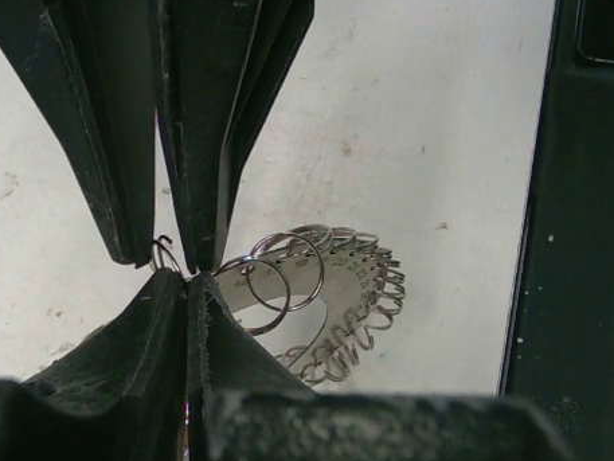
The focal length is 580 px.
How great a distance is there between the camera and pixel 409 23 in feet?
1.297

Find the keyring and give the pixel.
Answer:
(340, 288)

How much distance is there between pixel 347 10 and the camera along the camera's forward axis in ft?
1.327

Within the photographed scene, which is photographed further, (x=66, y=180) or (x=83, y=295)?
(x=66, y=180)

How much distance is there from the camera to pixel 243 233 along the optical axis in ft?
1.071

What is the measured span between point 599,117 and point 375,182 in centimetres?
12.7

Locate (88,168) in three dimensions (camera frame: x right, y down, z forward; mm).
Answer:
(-50, -14, 126)

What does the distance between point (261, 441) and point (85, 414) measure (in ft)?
0.058

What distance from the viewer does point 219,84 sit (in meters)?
0.113

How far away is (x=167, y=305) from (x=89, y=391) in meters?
0.042

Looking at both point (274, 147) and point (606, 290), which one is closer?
point (606, 290)

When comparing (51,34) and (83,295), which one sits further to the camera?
(83,295)

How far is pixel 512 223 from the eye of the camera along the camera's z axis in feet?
1.061

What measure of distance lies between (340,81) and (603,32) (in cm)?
15.3

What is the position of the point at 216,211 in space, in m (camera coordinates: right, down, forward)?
(-0.021, -0.004, 0.136)

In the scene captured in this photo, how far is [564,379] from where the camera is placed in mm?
284

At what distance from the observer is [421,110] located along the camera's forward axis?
360 millimetres

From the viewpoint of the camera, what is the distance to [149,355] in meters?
0.087
